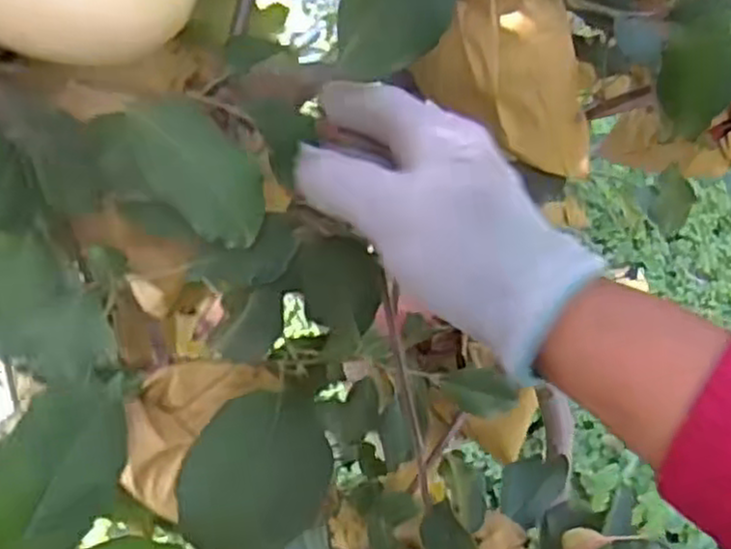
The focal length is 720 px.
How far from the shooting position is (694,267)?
193.3cm

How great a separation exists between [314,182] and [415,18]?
0.076m

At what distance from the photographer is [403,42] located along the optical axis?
12.23 inches

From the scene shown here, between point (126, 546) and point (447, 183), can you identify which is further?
point (126, 546)

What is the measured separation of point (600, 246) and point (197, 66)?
5.718 ft

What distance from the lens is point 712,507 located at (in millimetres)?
240

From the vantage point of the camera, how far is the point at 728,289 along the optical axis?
1867mm

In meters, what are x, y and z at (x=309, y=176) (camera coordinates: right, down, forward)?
(-0.017, -0.036, 0.304)

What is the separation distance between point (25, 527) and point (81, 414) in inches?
1.95

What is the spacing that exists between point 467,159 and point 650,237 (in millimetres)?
1913

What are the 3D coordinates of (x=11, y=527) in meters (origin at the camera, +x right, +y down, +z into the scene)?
(-0.135, 0.103, 0.315)

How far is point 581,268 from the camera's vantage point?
0.255 metres

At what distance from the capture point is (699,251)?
6.439 feet

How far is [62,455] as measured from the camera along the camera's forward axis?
0.324 meters

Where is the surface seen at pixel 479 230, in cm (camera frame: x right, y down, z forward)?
(4.3, -1.5, 26.1)

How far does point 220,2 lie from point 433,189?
18.2cm

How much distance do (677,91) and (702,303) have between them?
1.516 metres

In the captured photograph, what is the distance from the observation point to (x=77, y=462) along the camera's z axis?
0.328m

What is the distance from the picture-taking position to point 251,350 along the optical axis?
385 mm
